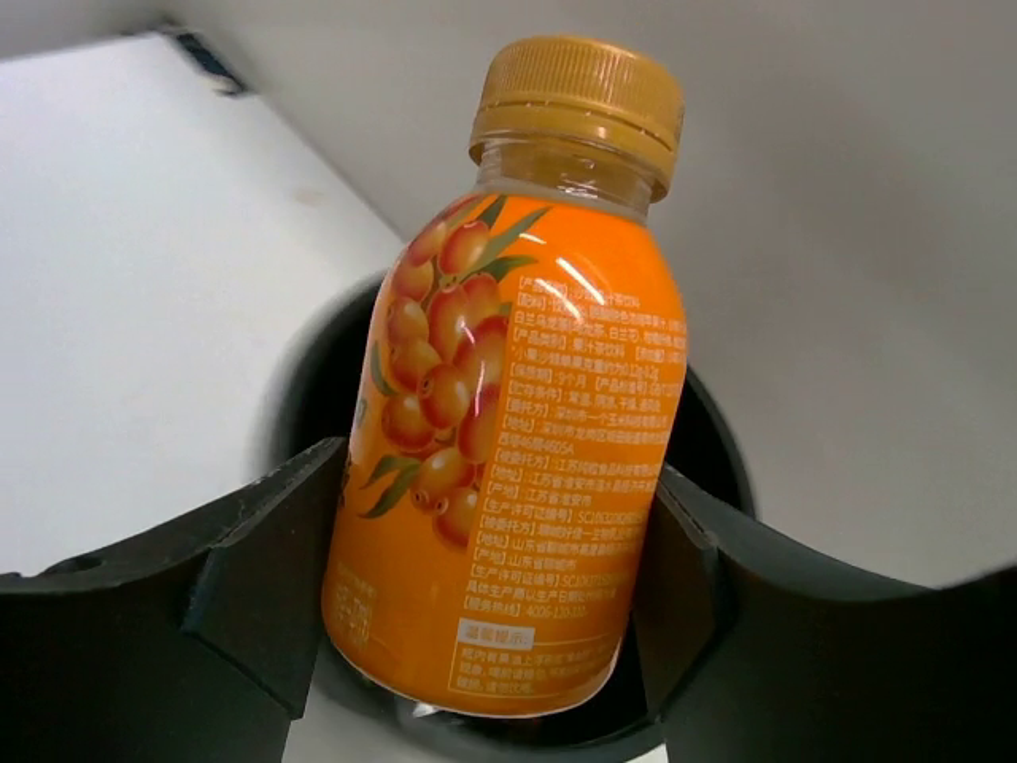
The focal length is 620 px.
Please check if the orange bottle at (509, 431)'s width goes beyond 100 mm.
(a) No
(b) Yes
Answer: a
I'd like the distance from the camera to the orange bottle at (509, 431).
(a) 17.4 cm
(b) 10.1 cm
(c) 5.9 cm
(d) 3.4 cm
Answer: b
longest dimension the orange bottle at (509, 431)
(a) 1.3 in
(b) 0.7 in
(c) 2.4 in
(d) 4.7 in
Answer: d
